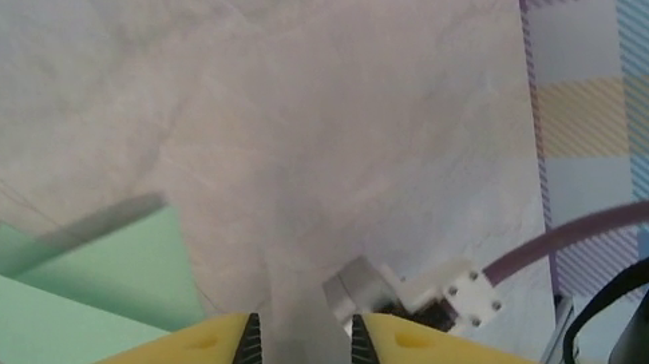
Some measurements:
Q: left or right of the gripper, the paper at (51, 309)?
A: left
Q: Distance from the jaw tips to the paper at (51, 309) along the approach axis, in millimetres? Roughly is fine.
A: about 52 mm
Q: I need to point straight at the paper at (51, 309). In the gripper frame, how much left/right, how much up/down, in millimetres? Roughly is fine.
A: 76 mm to the left / 43 mm down
